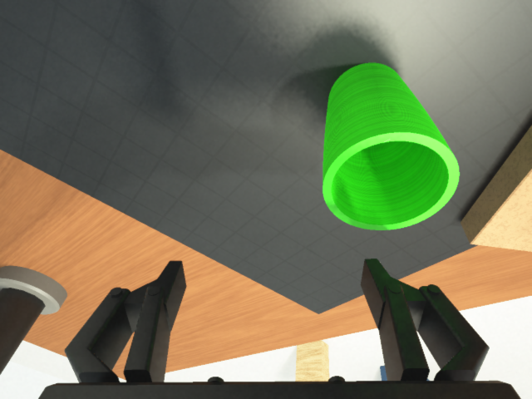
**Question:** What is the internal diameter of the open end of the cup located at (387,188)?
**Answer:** About 4.8cm

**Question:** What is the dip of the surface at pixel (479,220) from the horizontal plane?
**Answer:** About 90 degrees

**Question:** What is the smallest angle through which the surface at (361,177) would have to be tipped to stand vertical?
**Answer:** About 3 degrees

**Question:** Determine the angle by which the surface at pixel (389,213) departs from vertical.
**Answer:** About 1 degree

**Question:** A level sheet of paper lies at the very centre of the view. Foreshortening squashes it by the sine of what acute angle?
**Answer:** About 46 degrees

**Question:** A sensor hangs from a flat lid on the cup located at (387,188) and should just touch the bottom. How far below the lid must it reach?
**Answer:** About 7.9cm

